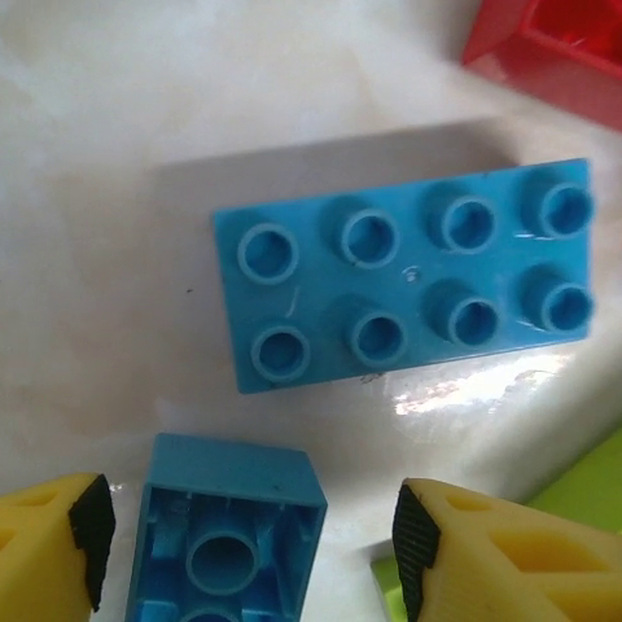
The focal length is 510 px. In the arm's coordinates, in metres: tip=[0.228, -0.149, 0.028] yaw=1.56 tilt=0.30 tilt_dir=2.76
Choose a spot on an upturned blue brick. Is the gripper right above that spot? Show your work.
Upturned blue brick: pixel (227, 537)
Where the gripper would land: (252, 501)
Gap right in the picture ≈ -0.005 m
Gap up in the picture ≈ -0.004 m
Picture right, in the arm's axes = (cos(yaw), sin(yaw)) = (cos(1.56), sin(1.56)) = (0.011, 1.000)
Picture up, in the arm's axes = (-sin(yaw), cos(yaw)) = (-1.000, 0.011)
Move = gap right * picture right + gap up * picture up = -0.005 * (0.011, 1.000) + (-0.004) * (-1.000, 0.011) = (0.004, -0.005) m
Goal = tip + move = (0.228, -0.149) + (0.004, -0.005) = (0.232, -0.154) m
Distance to move = sqrt(0.004^2 + (-0.005)^2) = 0.006 m
Lined up (within 0.02 m)? 0.006 < 0.02, so yes
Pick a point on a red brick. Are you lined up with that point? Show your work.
Red brick: pixel (574, 58)
Where the gripper would land: (252, 501)
Gap right in the picture ≈ 0.049 m
Gap up in the picture ≈ 0.076 m
Picture right, in the arm's axes = (cos(yaw), sin(yaw)) = (cos(1.56), sin(1.56)) = (0.011, 1.000)
Picture up, in the arm's axes = (-sin(yaw), cos(yaw)) = (-1.000, 0.011)
Move = gap right * picture right + gap up * picture up = 0.049 * (0.011, 1.000) + 0.076 * (-1.000, 0.011) = (-0.075, 0.050) m
Goal = tip + move = (0.228, -0.149) + (-0.075, 0.050) = (0.153, -0.099) m
Distance to move = sqrt((-0.075)^2 + 0.050^2) = 0.090 m
Lined up (within 0.02 m)? 0.090 >= 0.02, so no
